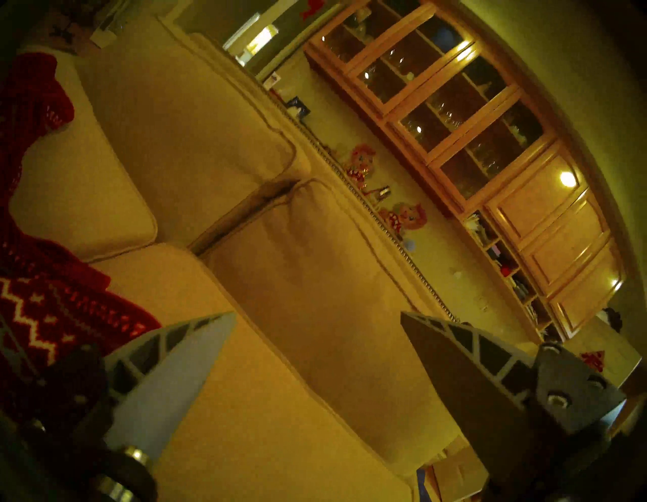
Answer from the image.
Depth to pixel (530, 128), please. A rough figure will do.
5 feet

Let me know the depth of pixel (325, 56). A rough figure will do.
5 feet

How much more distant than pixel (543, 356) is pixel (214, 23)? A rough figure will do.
8 feet

